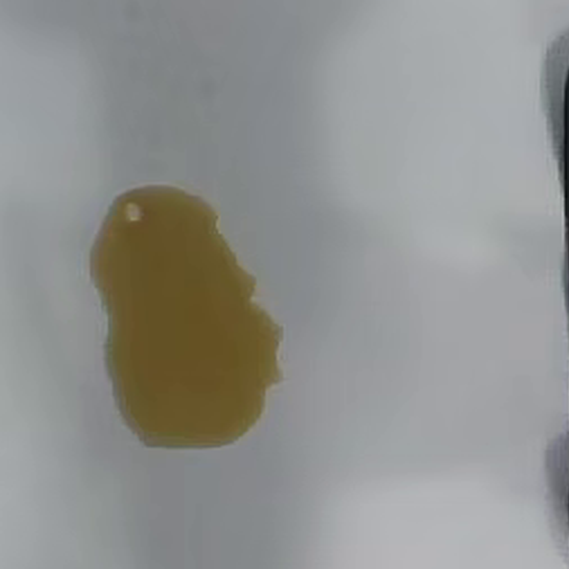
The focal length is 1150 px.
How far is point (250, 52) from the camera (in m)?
0.30
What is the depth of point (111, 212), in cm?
31.6
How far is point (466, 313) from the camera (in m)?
0.29
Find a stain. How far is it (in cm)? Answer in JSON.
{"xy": [192, 351], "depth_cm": 31.0}
